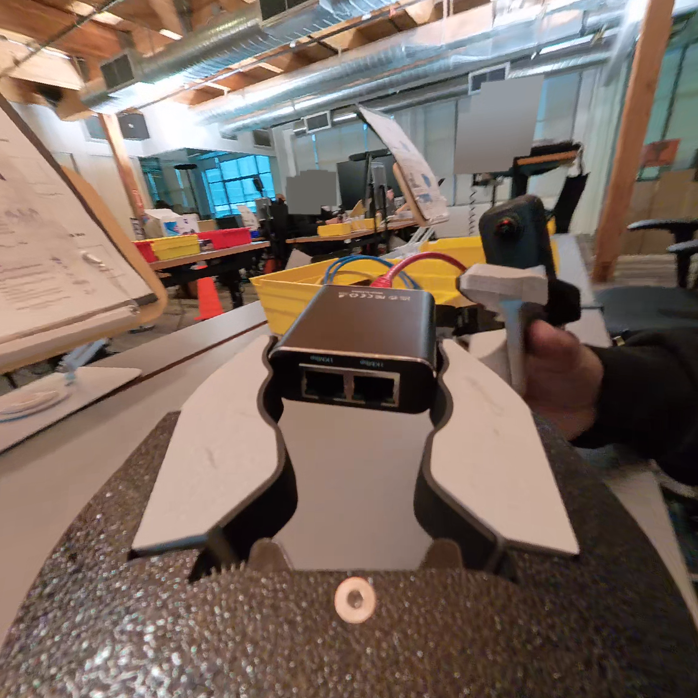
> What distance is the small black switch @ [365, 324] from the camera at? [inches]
4.6 in.
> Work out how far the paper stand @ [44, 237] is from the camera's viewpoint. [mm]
420 mm.
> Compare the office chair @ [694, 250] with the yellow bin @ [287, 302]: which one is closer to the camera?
The yellow bin.
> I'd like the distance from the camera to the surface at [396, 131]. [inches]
52.7 in.
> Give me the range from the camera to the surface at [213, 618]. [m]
0.045 m.
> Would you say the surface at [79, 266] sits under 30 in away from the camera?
Yes.
